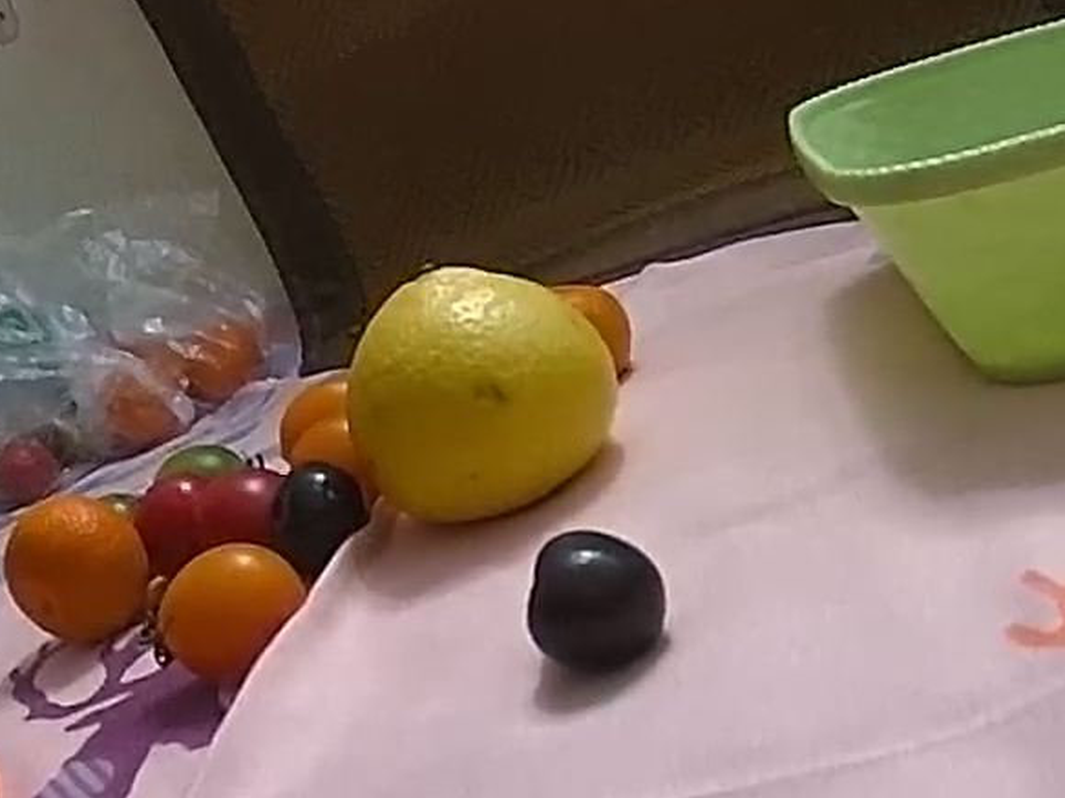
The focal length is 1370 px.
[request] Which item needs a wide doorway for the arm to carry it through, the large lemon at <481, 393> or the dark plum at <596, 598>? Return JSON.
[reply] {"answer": "the large lemon"}
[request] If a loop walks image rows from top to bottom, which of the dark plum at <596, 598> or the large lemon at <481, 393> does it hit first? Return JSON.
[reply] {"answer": "the large lemon"}
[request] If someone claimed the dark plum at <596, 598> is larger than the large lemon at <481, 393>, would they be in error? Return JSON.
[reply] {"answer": "yes"}
